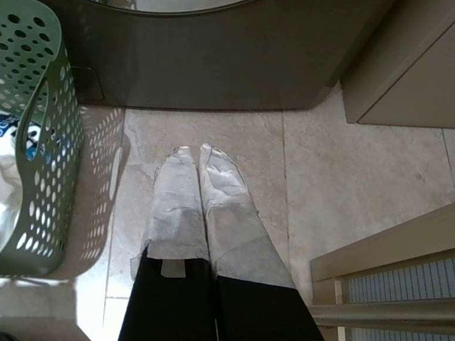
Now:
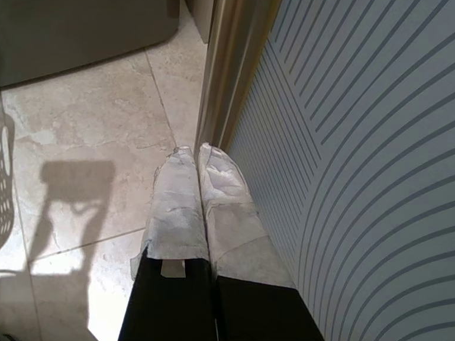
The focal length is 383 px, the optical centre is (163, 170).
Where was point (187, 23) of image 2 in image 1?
[334, 94]
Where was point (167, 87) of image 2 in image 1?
[295, 159]
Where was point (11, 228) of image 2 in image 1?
[99, 256]
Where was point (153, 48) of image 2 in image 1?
[291, 112]
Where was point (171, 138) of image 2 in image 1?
[284, 216]
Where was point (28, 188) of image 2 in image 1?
[125, 220]
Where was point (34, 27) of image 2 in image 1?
[189, 67]
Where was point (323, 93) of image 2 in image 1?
out of view
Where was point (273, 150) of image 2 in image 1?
out of view
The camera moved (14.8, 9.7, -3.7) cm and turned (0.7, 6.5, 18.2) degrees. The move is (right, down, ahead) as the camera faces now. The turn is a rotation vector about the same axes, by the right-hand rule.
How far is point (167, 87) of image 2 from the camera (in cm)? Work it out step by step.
Same point in image 1: (295, 159)
Lens distortion: small
With the camera's turn undone = (295, 159) rotated by (-0.7, -6.5, -18.2) degrees = (240, 131)
Shift in x = 240 - 167 = 73 px
Pixels from centre = 240 - 163 = 77 px
Depth = (focal length × move right - pixels from centre × move ahead) / shift = (383 × 14.8 - 77 × (-3.7)) / 73 = (5668.4 - (-284.9)) / 73 = 5953.3 / 73 = 81.6 cm
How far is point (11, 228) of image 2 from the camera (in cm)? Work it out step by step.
Same point in image 1: (99, 256)
Lens distortion: small
With the camera's turn undone = (99, 256) rotated by (-0.7, -6.5, -18.2) degrees = (86, 286)
Shift in x = 86 - 11 = 75 px
Pixels from centre = 86 - 163 = -77 px
Depth = (focal length × move right - pixels from centre × move ahead) / shift = (383 × 14.8 - (-77) × (-3.7)) / 75 = (5668.4 - 284.9) / 75 = 5383.5 / 75 = 71.8 cm
